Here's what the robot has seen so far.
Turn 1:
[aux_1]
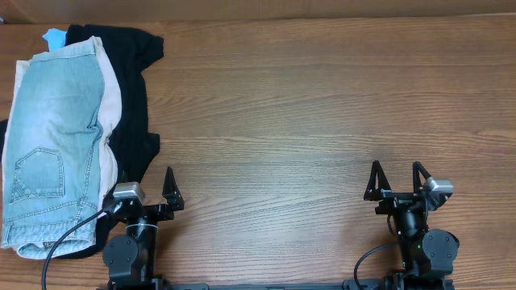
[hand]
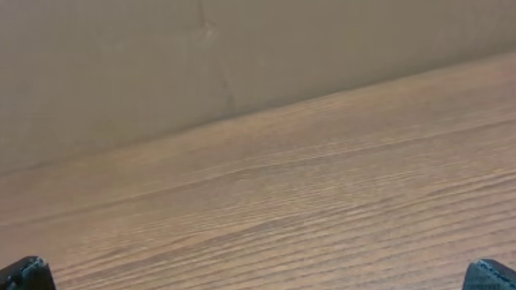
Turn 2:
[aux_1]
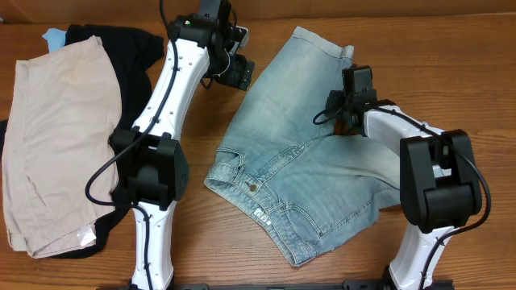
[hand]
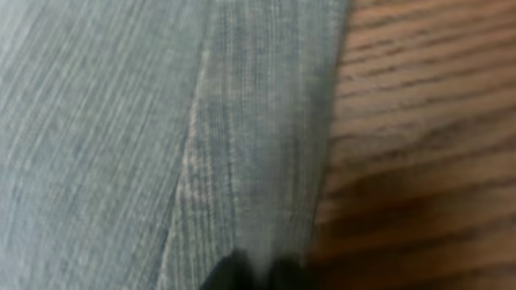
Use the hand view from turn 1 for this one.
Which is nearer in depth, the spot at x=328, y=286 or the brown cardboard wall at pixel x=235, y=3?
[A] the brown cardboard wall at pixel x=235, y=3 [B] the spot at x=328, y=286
B

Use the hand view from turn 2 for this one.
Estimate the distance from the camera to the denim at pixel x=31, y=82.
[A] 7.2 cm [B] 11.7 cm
B

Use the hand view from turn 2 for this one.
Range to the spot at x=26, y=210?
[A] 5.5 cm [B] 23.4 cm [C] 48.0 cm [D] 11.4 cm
D

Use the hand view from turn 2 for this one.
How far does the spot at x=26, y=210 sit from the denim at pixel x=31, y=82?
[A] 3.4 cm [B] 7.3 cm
A

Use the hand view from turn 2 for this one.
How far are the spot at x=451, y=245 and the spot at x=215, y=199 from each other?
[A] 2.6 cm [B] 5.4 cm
B

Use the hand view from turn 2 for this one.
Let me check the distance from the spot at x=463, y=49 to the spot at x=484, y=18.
0.9 cm

